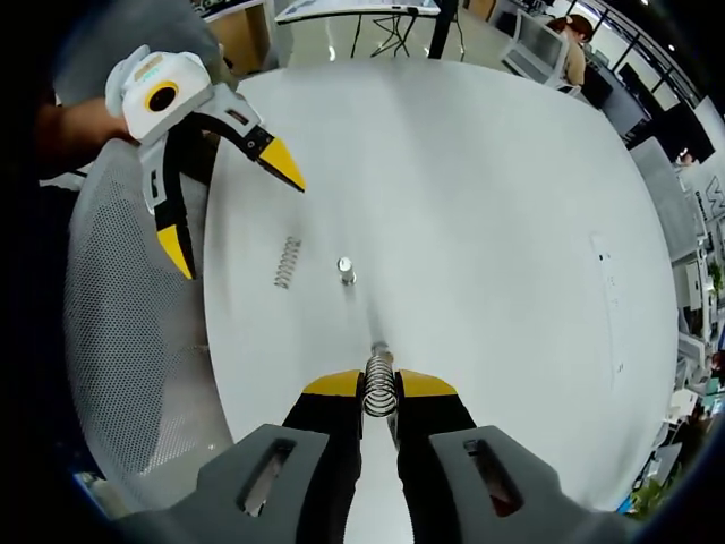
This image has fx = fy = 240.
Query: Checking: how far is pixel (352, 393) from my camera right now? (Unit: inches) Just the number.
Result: 3.3
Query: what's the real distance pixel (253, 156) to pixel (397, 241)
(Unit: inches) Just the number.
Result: 6.4
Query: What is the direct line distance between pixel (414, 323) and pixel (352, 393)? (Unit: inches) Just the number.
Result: 6.1
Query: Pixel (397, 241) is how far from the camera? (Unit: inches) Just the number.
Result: 9.9
